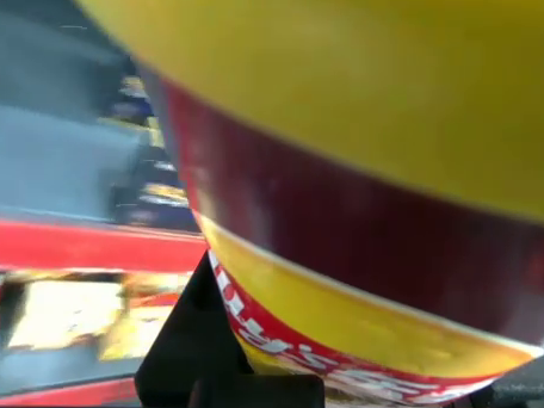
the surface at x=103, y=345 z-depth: 64.8 centimetres
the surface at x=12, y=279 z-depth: 55.9 centimetres
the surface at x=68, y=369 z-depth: 62.3 centimetres
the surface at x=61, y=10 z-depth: 44.5 centimetres
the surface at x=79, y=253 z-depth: 33.0 centimetres
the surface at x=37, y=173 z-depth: 32.4 centimetres
